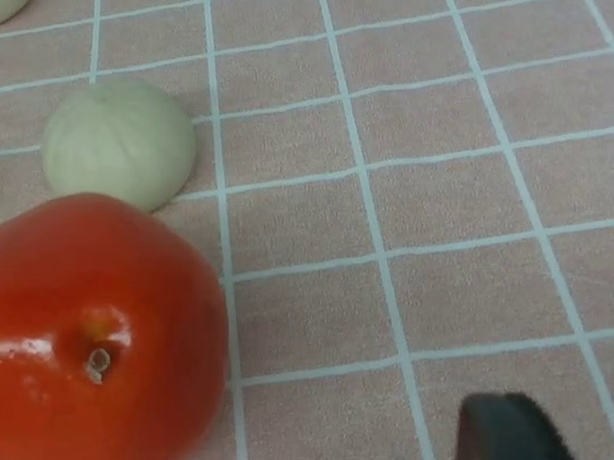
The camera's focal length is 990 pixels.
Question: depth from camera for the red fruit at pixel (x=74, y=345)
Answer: 0.217 metres

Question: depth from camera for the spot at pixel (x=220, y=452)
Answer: 0.272 metres

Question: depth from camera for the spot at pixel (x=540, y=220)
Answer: 0.320 metres

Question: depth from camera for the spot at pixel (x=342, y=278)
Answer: 0.311 metres

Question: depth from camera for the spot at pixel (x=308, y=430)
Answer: 0.274 metres

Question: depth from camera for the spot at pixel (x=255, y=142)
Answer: 0.359 metres

